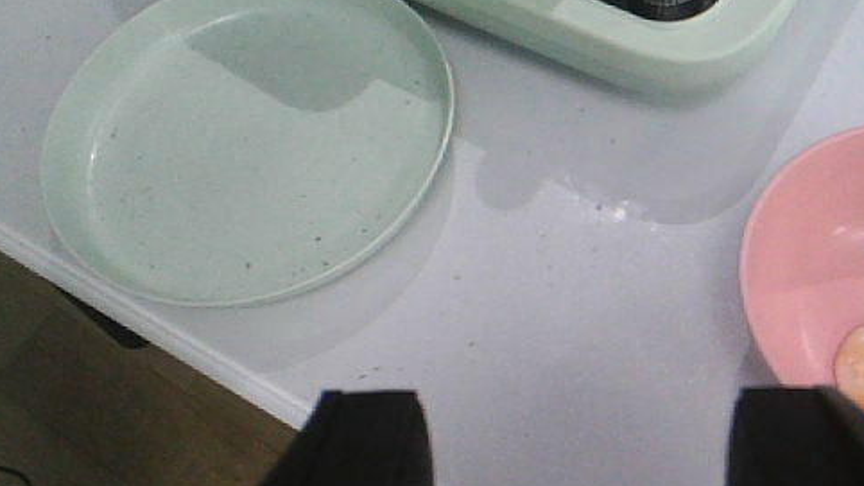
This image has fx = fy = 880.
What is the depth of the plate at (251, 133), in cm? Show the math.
True size ≈ 18.4 cm
Edge pixels: (47, 205), (449, 72)
Size in pixels = sqrt((449 - 47)^2 + (205 - 72)^2) = 423 px
Distance = focal length * true size / size in pixels = 880 * 18.4 / 423 = 38.3 cm
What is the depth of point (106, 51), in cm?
42.6
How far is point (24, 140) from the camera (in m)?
0.430
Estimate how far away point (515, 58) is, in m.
0.435
